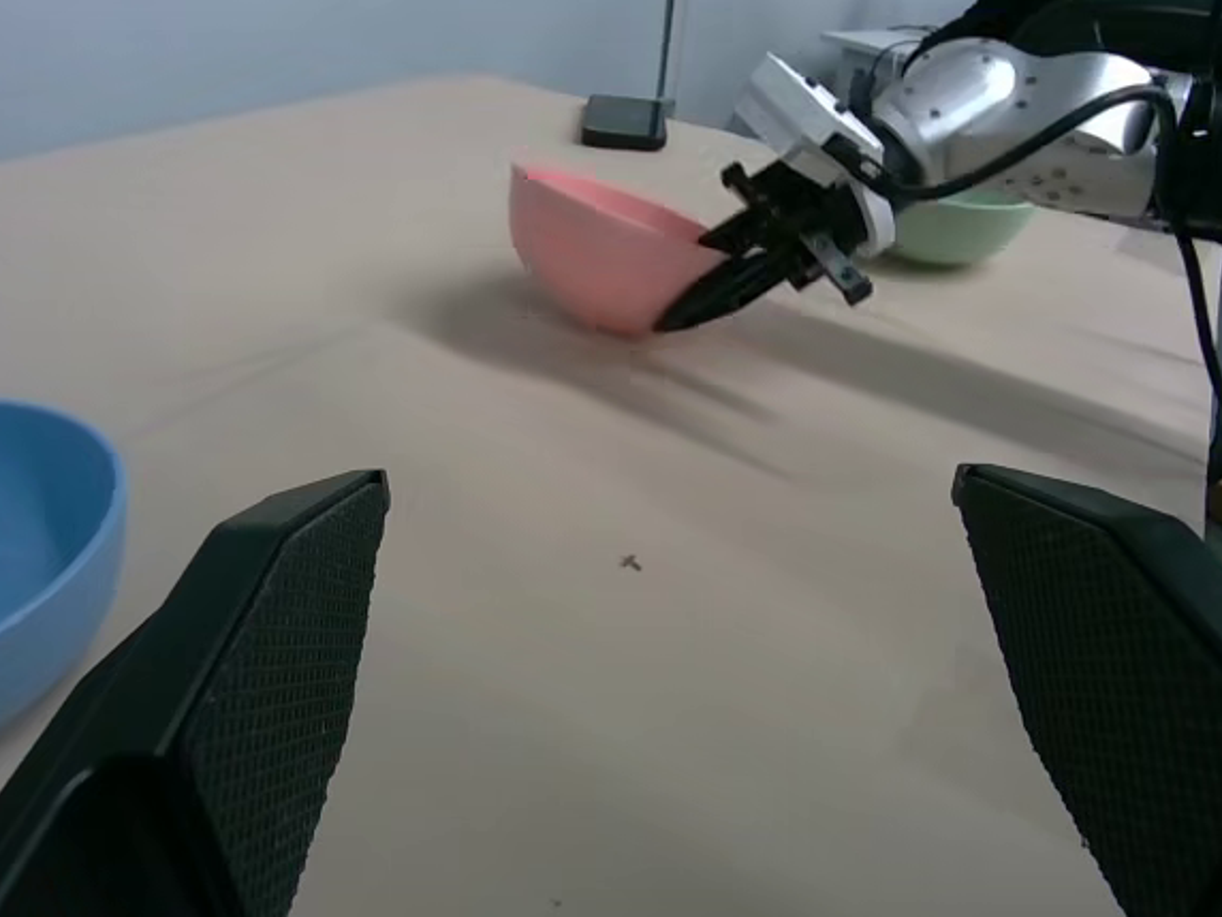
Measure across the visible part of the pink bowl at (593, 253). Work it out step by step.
True size: about 9.4 cm
Edges: (511, 221), (684, 288)
Size in pixels = sqrt((684 - 511)^2 + (288 - 221)^2) = 186 px
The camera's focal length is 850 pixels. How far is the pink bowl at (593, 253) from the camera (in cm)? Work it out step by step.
Depth = focal length * true size / size in pixels = 850 * 9.4 / 186 = 43.0 cm
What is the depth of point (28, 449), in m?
0.26
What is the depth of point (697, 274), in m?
0.41
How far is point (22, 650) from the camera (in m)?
0.20
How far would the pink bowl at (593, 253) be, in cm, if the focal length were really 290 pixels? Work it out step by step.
Depth = focal length * true size / size in pixels = 290 * 9.4 / 186 = 14.7 cm
